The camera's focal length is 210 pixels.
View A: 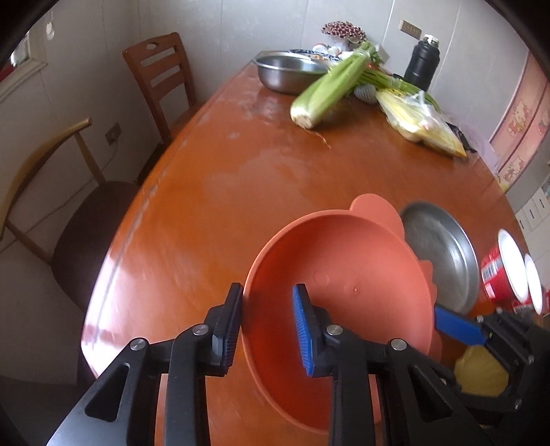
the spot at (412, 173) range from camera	26.9 cm
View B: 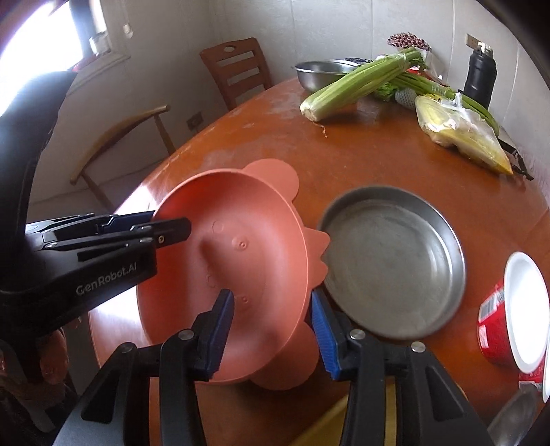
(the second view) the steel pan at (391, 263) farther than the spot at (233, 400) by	4.2 cm
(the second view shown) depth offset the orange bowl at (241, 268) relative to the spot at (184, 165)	-12.8 cm
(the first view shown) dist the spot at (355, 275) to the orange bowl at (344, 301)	2.0 cm
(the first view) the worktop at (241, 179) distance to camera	22.3 cm
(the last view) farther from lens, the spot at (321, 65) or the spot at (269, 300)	the spot at (321, 65)
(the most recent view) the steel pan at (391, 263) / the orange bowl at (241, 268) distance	12.5 cm
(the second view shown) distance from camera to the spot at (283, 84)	44.5 cm
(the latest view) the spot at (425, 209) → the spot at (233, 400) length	23.3 cm
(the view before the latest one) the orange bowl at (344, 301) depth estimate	13.6 cm
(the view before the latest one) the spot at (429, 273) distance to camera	12.7 cm
